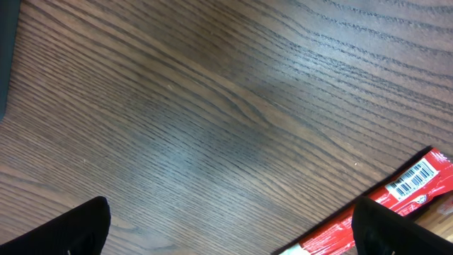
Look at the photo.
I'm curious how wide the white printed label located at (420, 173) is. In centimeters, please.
1.5 cm

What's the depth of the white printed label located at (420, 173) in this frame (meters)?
0.163 m

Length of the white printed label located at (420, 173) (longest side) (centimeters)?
3.3 cm

